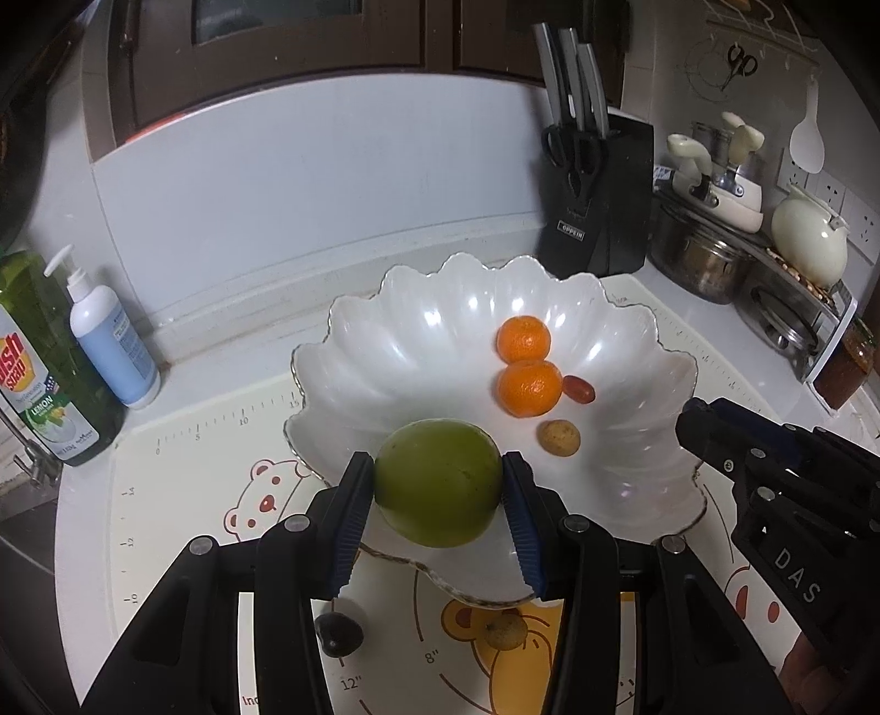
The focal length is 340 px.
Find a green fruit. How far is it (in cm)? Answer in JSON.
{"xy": [437, 483], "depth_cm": 9.8}
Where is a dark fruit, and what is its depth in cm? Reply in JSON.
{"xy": [338, 633], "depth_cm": 13.3}
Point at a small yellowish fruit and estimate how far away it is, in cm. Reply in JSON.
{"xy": [504, 630], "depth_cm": 14.2}
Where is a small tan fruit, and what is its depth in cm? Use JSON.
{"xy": [557, 436], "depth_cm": 21.2}
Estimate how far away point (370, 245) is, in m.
0.358
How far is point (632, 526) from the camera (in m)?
0.159
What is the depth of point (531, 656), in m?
0.138
